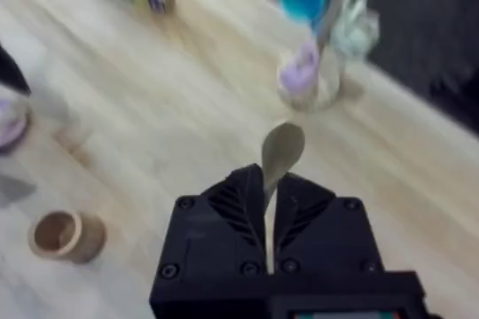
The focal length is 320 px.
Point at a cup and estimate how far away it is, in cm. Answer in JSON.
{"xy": [66, 237], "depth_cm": 38.9}
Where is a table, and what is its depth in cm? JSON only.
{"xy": [183, 133], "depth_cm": 47.7}
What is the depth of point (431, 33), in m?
1.65
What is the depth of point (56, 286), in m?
0.39
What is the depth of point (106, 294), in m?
0.39
